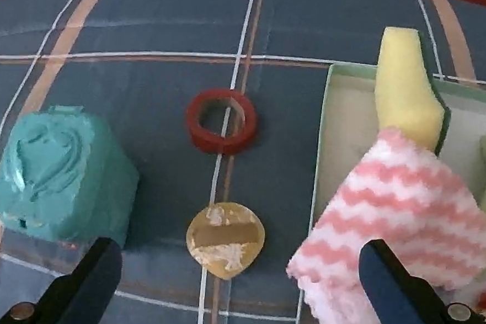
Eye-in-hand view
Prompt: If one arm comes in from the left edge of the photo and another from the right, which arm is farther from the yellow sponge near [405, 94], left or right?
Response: Left.

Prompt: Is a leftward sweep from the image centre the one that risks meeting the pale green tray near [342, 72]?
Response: No.

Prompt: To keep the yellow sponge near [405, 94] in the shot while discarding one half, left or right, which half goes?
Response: Left.

